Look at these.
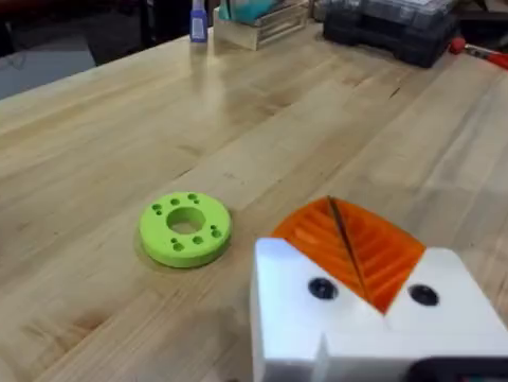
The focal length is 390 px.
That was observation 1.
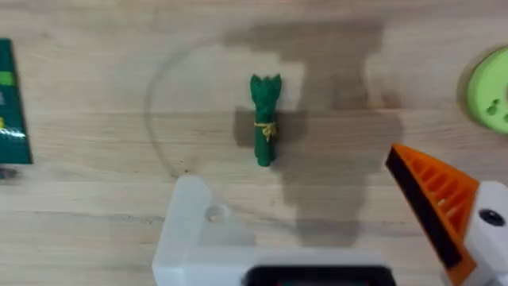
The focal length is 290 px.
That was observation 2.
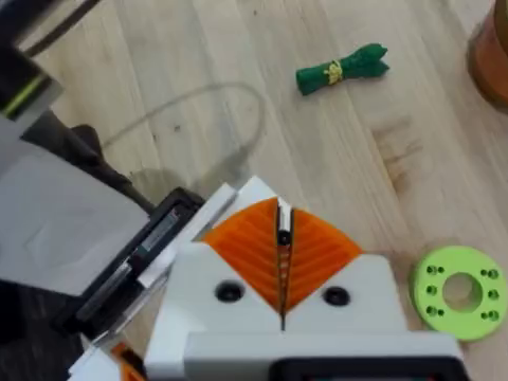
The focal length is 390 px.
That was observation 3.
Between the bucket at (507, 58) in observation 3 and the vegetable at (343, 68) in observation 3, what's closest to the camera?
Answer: the bucket
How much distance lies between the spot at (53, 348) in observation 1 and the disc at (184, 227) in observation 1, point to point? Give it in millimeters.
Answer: ~156 millimetres
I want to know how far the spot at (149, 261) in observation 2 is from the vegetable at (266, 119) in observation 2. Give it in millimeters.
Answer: ~262 millimetres
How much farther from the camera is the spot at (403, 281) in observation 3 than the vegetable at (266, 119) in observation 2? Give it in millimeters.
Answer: 70 millimetres
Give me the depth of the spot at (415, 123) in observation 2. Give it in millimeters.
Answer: ~321 millimetres
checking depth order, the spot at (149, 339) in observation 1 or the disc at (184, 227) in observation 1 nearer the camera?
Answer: the spot at (149, 339) in observation 1
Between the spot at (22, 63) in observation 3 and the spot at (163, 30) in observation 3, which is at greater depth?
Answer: the spot at (163, 30) in observation 3
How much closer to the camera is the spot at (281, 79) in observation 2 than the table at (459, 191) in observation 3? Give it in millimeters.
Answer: 67 millimetres
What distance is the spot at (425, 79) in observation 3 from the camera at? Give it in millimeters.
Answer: ~416 millimetres
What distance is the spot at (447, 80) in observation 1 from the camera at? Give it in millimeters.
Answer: ~719 millimetres
